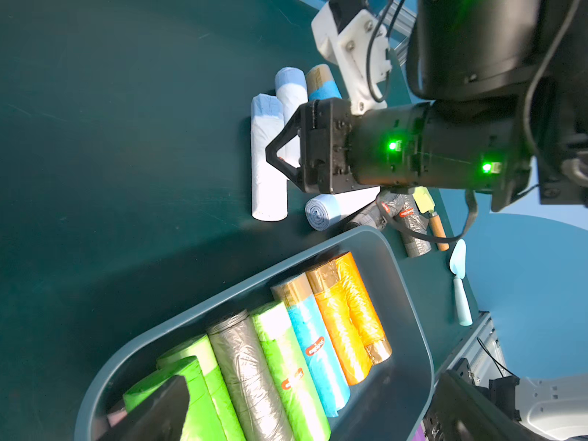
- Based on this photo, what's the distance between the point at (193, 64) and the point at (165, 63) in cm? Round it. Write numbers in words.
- three centimetres
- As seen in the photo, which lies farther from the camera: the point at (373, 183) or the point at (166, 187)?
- the point at (166, 187)
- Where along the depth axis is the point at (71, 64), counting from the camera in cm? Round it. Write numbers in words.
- twenty-six centimetres
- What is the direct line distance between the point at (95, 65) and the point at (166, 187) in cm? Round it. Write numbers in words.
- thirteen centimetres
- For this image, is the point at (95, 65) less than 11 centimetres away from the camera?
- no
